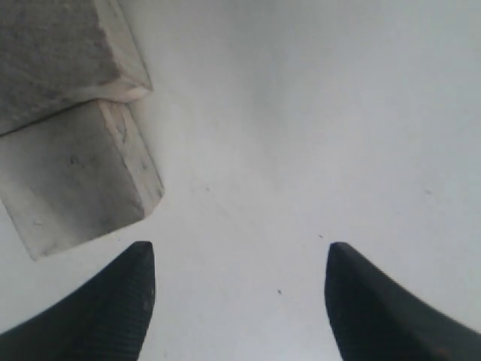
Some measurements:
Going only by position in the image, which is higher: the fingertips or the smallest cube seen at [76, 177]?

the smallest cube seen at [76, 177]

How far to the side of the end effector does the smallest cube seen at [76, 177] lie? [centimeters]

4.5 left

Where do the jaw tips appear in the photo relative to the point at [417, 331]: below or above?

above

